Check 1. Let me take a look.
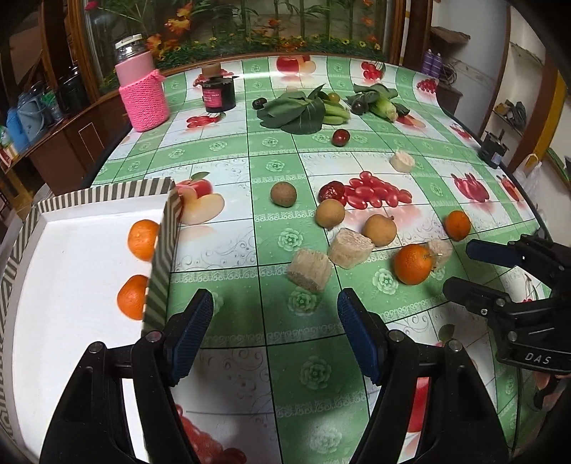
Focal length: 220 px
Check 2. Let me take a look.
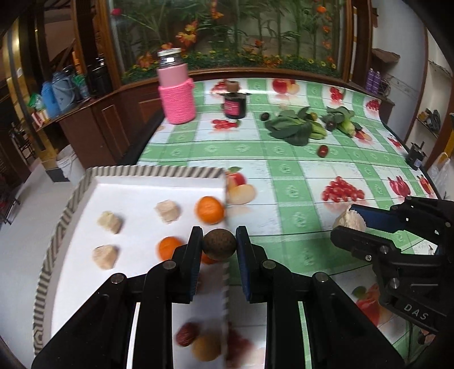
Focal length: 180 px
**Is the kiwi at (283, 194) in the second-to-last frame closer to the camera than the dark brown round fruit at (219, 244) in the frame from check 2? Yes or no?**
no

